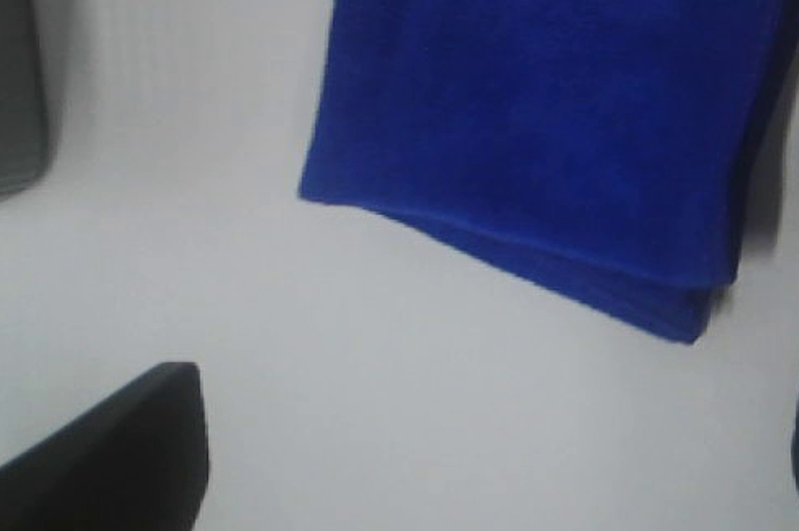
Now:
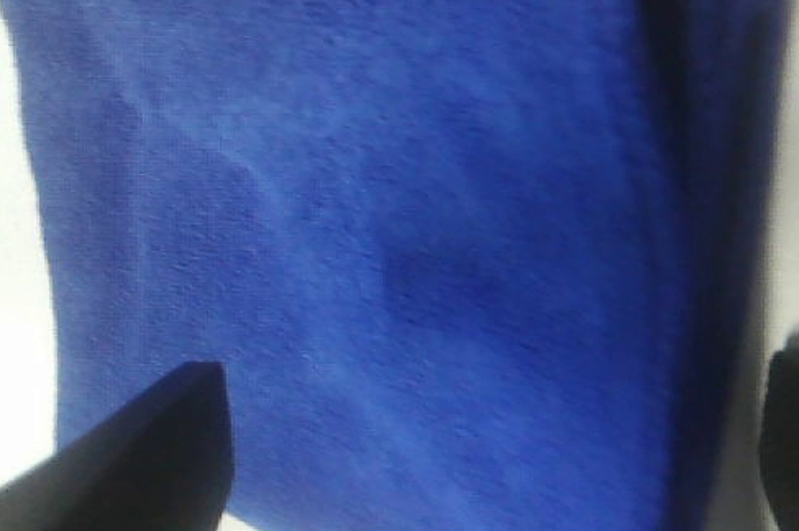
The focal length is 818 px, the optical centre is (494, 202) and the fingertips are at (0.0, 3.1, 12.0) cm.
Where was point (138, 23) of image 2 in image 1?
out of view
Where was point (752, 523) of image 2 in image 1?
[773, 191]
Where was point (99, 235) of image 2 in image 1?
[378, 34]
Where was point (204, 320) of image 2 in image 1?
[445, 85]
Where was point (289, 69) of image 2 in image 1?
out of view
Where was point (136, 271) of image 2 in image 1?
[402, 57]
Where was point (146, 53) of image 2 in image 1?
out of view
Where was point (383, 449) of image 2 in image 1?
[560, 156]
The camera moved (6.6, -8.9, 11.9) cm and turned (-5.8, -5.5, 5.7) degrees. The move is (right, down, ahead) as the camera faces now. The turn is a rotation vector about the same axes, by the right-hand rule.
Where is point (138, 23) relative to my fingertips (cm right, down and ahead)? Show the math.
Same point in image 1: out of view, so can't triangulate
Depth by eye ≈ 13.2 cm
Right of the camera = (x - centre x) * depth / focal length = (138 - 494) * 13.2 / 818 = -5.7 cm
Down from the camera = (y - centre y) * depth / focal length = (23 - 202) * 13.2 / 818 = -2.9 cm
From the fingertips = (right, down, depth) - fingertips = (-5.7, -2.9, 13.2) - (0.0, 3.1, 12.0) = (-5.7, -6.0, 1.2) cm
Between the fingers? no
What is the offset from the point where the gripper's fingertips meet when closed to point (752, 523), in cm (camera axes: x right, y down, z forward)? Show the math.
Same point in image 1: (773, 191)
Lens distortion: small
Without the rotation = (773, 191) rotated by (5.8, 5.5, -5.7) degrees = (860, 73)
Shift in y = 73 - 523 = -450 px
Pixels from centre = 73 - 202 = -129 px
Depth = (focal length * move down - pixels from centre * move ahead) / shift = (818 * (-8.9) - (-129) * 11.9) / (-450) = (-7280.2 - (-1535.1)) / (-450) = -5745.1 / (-450) = 12.8 cm
Right of the camera = (x - centre x) * depth / focal length = (752 - 494) * 12.8 / 818 = 4.0 cm
Down from the camera = (y - centre y) * depth / focal length = (523 - 202) * 12.8 / 818 = 5.0 cm
From the fingertips = (right, down, depth) - fingertips = (4.0, 5.0, 12.8) - (0.0, 3.1, 12.0) = (4.0, 1.9, 0.8) cm
Between the fingers? no
